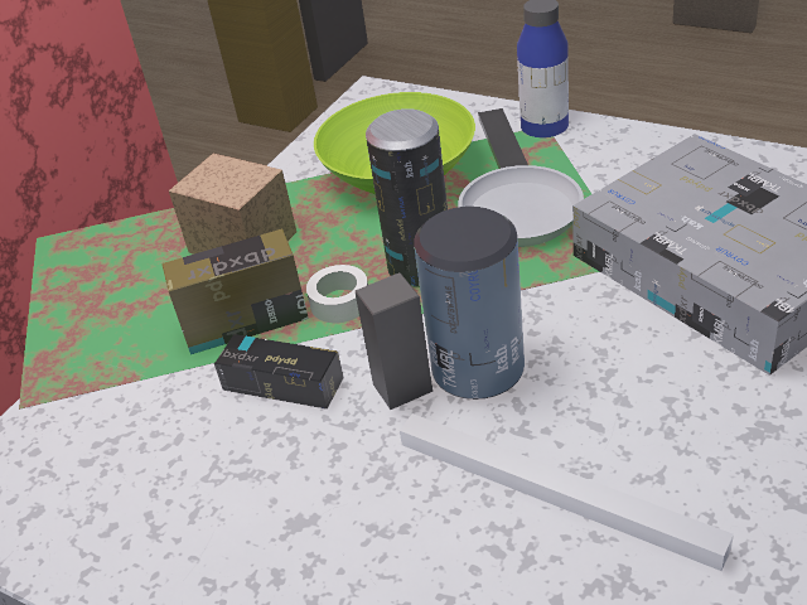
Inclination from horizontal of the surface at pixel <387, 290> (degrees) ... 0 deg
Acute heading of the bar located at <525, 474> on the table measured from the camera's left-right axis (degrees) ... 32 deg
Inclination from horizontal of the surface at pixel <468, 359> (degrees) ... 90 deg
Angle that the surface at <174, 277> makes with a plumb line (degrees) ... 90 deg
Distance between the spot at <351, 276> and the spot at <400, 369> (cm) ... 13 centimeters
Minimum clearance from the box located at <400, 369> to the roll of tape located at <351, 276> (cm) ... 7 centimeters
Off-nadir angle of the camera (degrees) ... 50 deg
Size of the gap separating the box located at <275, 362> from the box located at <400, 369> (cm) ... 2 centimeters
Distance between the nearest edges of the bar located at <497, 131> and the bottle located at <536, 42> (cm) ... 1 centimeter
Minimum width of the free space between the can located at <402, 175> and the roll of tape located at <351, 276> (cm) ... 2 centimeters
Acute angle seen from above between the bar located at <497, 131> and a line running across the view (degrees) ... 82 deg
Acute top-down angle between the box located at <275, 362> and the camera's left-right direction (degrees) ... 19 deg
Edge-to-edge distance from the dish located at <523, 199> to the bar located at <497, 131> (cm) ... 1 centimeter
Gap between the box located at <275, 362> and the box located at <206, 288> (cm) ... 2 centimeters
